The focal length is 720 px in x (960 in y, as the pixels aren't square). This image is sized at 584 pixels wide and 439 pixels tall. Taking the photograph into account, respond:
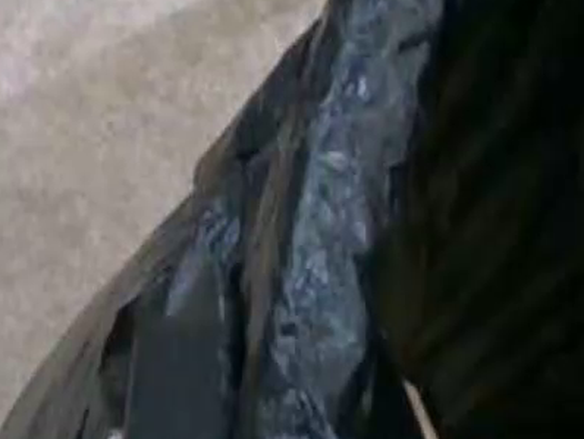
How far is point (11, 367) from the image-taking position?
1.353ft

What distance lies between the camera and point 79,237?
47.0 centimetres

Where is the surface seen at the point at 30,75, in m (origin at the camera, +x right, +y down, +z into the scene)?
(-0.192, -0.079, 0.510)

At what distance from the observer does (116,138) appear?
51.9cm

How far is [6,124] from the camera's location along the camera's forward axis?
1.590 ft

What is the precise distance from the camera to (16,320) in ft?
1.400

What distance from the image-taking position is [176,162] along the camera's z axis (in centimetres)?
53.3

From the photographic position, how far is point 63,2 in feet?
1.812

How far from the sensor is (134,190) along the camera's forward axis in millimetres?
507

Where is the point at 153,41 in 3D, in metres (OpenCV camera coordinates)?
(-0.114, -0.107, 0.577)

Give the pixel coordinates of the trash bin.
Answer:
[322,260]
